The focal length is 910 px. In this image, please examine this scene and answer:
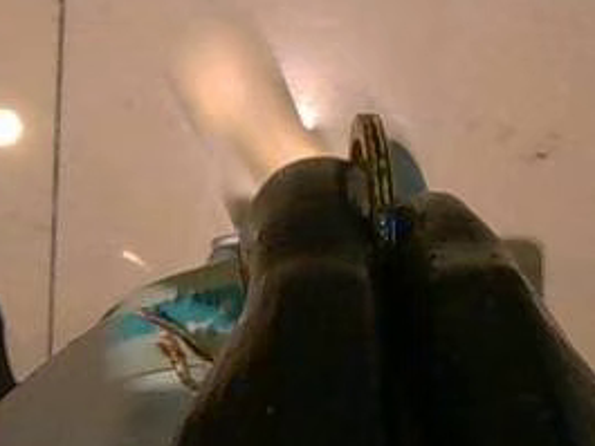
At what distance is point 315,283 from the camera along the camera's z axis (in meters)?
0.071

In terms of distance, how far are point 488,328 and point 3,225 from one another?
59.3cm

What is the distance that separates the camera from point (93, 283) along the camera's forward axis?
24.40 inches

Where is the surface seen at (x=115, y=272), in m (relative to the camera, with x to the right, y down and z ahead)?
(-0.124, 0.033, 0.617)

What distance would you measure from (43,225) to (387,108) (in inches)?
9.72

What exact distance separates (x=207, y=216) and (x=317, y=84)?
11.6 cm

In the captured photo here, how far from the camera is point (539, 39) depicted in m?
0.583

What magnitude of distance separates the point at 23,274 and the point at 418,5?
1.064 ft

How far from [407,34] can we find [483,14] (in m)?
0.052

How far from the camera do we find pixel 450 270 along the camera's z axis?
73mm

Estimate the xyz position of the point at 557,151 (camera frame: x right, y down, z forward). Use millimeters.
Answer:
(172, -48, 591)

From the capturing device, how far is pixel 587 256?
0.597 metres

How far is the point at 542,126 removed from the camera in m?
0.590

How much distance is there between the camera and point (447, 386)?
6.3cm

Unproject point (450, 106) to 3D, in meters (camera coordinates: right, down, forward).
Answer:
(0.101, -0.077, 0.591)

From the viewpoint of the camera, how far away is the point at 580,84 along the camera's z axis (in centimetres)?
58.5

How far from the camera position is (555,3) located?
0.581 m
